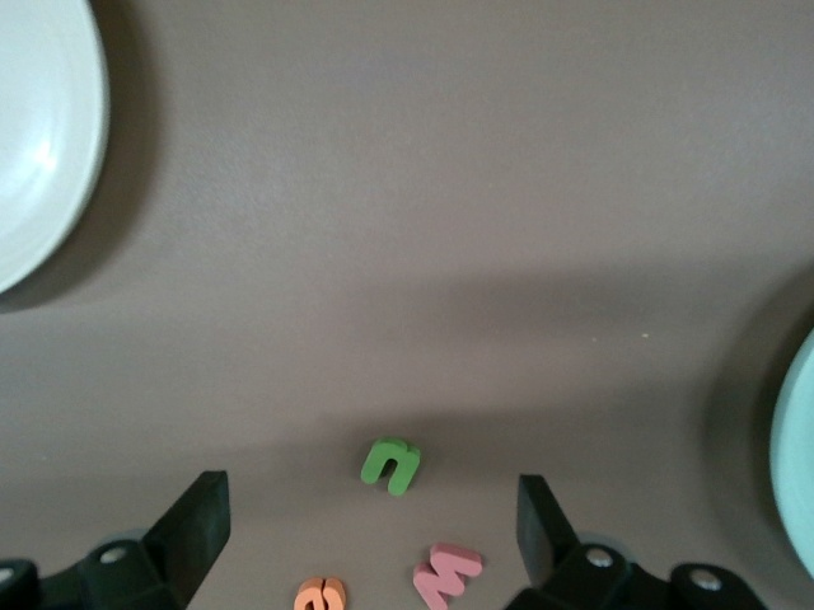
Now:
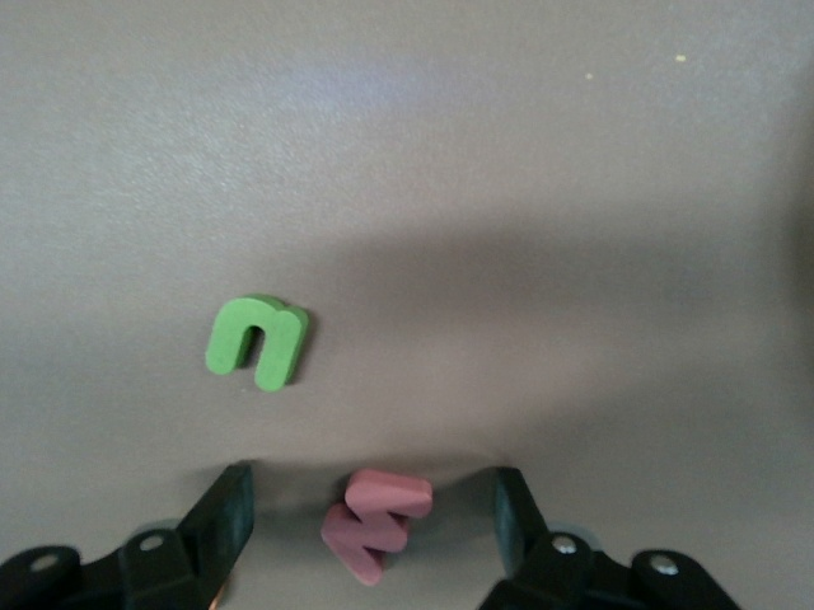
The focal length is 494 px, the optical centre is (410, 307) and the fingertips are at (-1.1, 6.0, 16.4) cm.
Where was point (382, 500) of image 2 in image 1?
[451, 562]
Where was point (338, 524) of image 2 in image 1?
[424, 575]
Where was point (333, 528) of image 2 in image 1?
[421, 577]
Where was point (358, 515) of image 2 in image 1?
[435, 570]
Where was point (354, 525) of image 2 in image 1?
[433, 577]
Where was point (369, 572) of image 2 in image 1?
[439, 606]
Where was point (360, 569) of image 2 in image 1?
[434, 605]
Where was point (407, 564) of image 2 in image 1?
[461, 603]
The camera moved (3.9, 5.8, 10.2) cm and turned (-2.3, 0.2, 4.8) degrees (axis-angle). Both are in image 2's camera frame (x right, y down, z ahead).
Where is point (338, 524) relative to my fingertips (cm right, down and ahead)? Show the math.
In image 1: (424, 575)
Lens distortion: small
Without the rotation = (424, 575) rotated by (2.3, -0.2, -4.8) degrees = (443, 548)
Disparity in x = 443 − 338 = 105 px
Pixels from centre = 443 − 410 = 33 px
Depth = (focal length × move right − pixels from centre × move ahead) / disparity = (494 × 3.9 − 33 × 10.2) / 105 = (1926.6 − 336.6) / 105 = 1590 / 105 = 15.1 cm
Right of the camera = (x − centre x) × depth / focal length = (338 − 410) × 15.1 / 494 = -2.2 cm
Down from the camera = (y − centre y) × depth / focal length = (524 − 307) × 15.1 / 494 = 6.6 cm
Offset = (right, down, depth) − fingertips = (-2.2, 6.6, 15.1) − (-1.1, 6.0, 16.4) = (-1.1, 0.6, -1.3) cm
Would closing now pinch that exact spot? yes
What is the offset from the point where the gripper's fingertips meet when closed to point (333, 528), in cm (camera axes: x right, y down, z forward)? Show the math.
In image 1: (421, 577)
Lens distortion: small
Without the rotation = (421, 577) rotated by (2.3, -0.2, -4.8) degrees = (440, 550)
Disparity in x = 440 − 333 = 107 px
Pixels from centre = 440 − 410 = 30 px
Depth = (focal length × move right − pixels from centre × move ahead) / disparity = (494 × 3.9 − 30 × 10.2) / 107 = (1926.6 − 306) / 107 = 1620.6 / 107 = 15.1 cm
Right of the camera = (x − centre x) × depth / focal length = (333 − 410) × 15.1 / 494 = -2.4 cm
Down from the camera = (y − centre y) × depth / focal length = (528 − 307) × 15.1 / 494 = 6.8 cm
Offset = (right, down, depth) − fingertips = (-2.4, 6.8, 15.1) − (-1.1, 6.0, 16.4) = (-1.3, 0.8, -1.3) cm
Would closing now pinch that exact spot? yes
